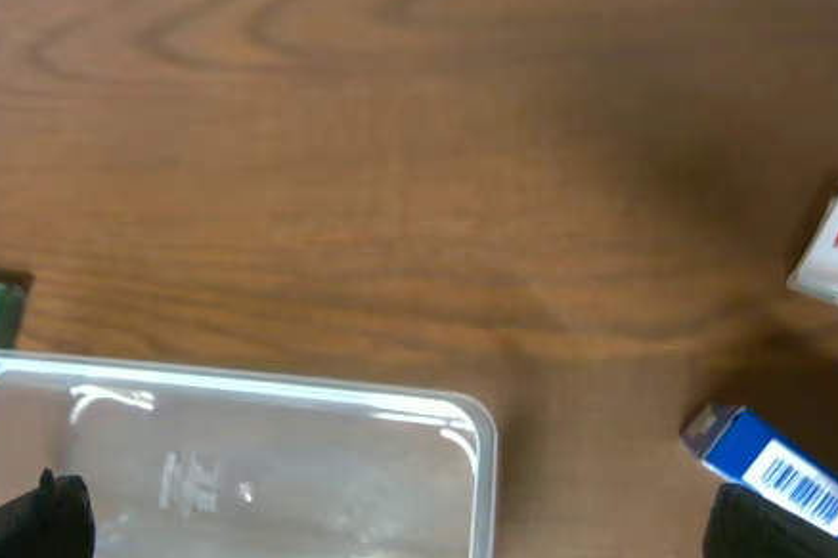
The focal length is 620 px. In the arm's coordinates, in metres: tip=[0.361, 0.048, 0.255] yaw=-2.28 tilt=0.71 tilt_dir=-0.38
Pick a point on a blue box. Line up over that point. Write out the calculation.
Blue box: pixel (733, 440)
Where the gripper would land: (526, 477)
Gap right in the picture ≈ 0.085 m
Gap up in the picture ≈ 0.018 m
Picture right, in the arm's axes = (cos(yaw), sin(yaw)) = (cos(-2.28), sin(-2.28)) = (-0.651, -0.759)
Picture up, in the arm's axes = (-sin(yaw), cos(yaw)) = (0.759, -0.651)
Move = gap right · picture right + gap up · picture up = 0.085 · (-0.651, -0.759) + 0.018 · (0.759, -0.651) = (-0.042, -0.076) m
Goal = tip + move = (0.361, 0.048) + (-0.042, -0.076) = (0.319, -0.028) m
Distance to move = √((-0.042)² + (-0.076)²) = 0.087 m
Already lined up (within 0.02 m)? 0.087 ≥ 0.02, so no
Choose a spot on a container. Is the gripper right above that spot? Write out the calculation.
Container: pixel (291, 490)
Where the gripper would land: (526, 477)
Gap right in the picture ≈ -0.140 m
Gap up in the picture ≈ -0.010 m
Picture right, in the arm's axes = (cos(yaw), sin(yaw)) = (cos(-2.28), sin(-2.28)) = (-0.651, -0.759)
Picture up, in the arm's axes = (-sin(yaw), cos(yaw)) = (0.759, -0.651)
Move = gap right · picture right + gap up · picture up = -0.140 · (-0.651, -0.759) + (-0.010) · (0.759, -0.651) = (0.084, 0.113) m
Goal = tip + move = (0.361, 0.048) + (0.084, 0.113) = (0.445, 0.161) m
Distance to move = √(0.084² + 0.113²) = 0.141 m
Lined up (within 0.02 m)? 0.141 ≥ 0.02, so no
